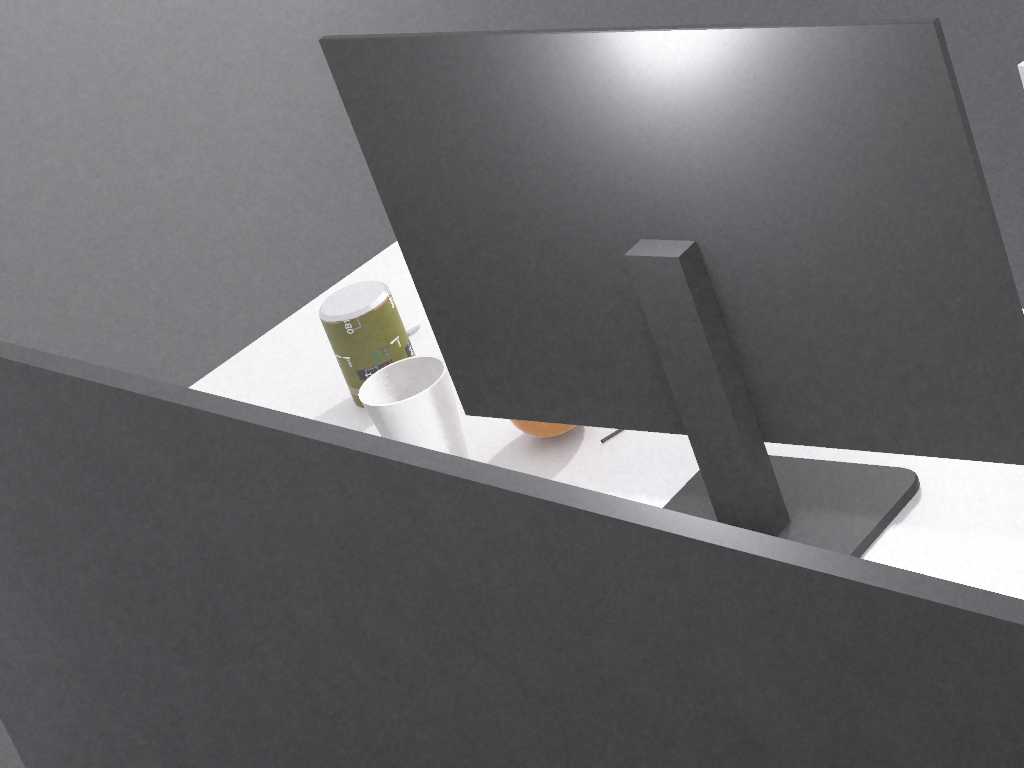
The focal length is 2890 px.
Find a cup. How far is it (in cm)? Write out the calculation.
Location: (416, 404)
Opposite edges: (374, 423), (455, 404)
Size in the image = sqrt((455 - 374)**2 + (423 - 404)**2) = 83 px
Real size ~ 7.6 cm
Depth = focal length * real size / size in the image = 2890 * 7.6 / 83 = 264.6 cm
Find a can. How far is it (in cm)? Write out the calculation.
Location: (364, 331)
Opposite edges: (335, 355), (404, 327)
Size in the image = sqrt((404 - 335)**2 + (355 - 327)**2) = 74 px
Real size ~ 7.3 cm
Depth = focal length * real size / size in the image = 2890 * 7.3 / 74 = 285.1 cm
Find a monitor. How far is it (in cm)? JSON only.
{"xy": [707, 248], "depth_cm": 227.1}
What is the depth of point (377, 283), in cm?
283.6
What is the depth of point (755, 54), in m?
2.13
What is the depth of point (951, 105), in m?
2.04
